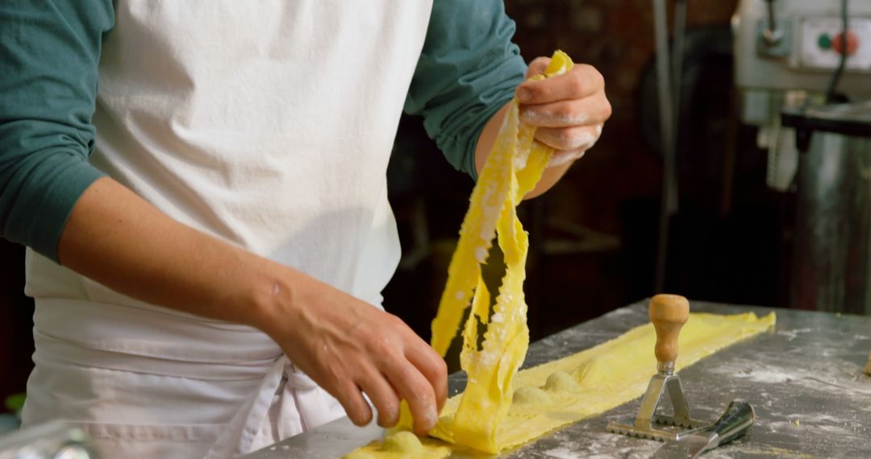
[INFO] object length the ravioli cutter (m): 0.1
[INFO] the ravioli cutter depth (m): 1.3
